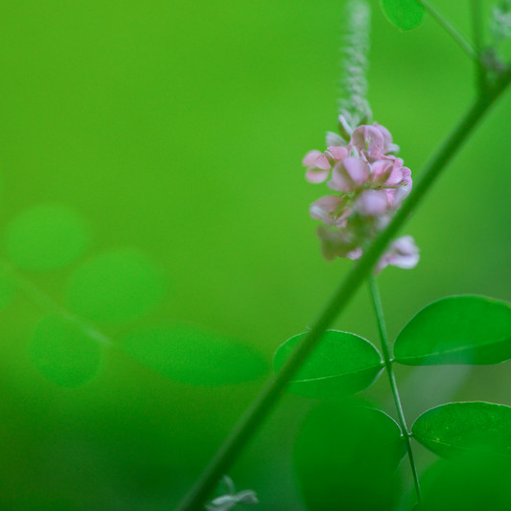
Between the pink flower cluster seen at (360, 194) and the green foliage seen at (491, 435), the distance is 41 mm.
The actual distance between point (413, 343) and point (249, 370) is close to 26 mm.
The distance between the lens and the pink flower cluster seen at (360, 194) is 96 mm.
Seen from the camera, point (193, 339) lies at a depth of 117 mm.
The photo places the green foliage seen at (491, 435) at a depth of 103 mm.
